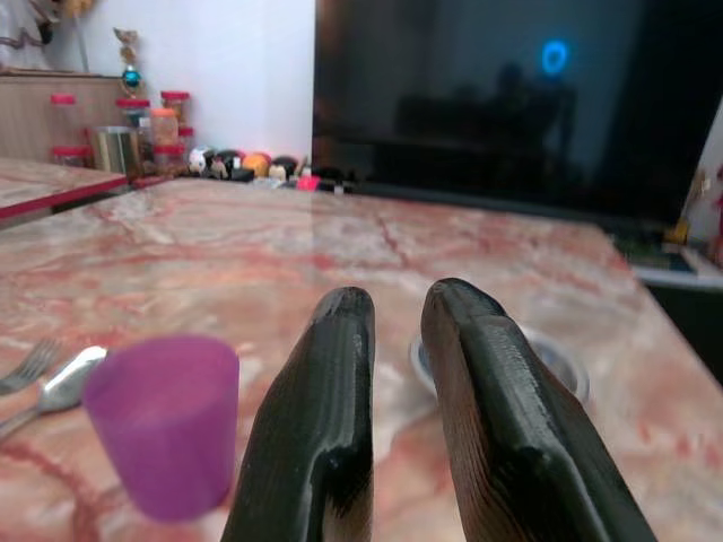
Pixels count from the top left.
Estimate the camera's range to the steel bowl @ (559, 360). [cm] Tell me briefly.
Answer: The steel bowl @ (559, 360) sits about 35.1 cm away.
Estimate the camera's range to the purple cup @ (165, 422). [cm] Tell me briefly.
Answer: The purple cup @ (165, 422) sits about 21.1 cm away.
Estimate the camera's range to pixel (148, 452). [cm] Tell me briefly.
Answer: Pixel (148, 452) sits about 21.5 cm away.
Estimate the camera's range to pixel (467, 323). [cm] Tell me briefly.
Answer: Pixel (467, 323) sits about 7.7 cm away.
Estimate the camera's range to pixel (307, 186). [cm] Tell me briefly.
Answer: Pixel (307, 186) sits about 137.8 cm away.
